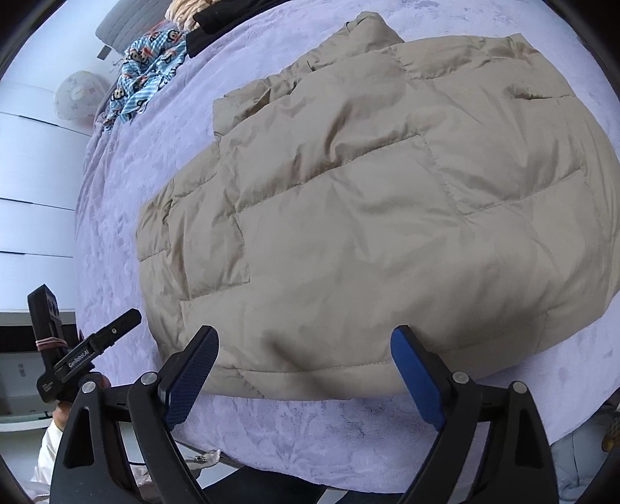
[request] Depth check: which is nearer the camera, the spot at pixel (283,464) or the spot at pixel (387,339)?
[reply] The spot at pixel (387,339).
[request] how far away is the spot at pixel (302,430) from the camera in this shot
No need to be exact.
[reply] 18 centimetres.
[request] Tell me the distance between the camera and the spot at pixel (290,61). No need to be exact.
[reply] 24 centimetres.
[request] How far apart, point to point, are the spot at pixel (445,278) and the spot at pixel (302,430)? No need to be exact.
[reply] 18 centimetres.
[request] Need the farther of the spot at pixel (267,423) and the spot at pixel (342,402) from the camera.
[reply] The spot at pixel (267,423).
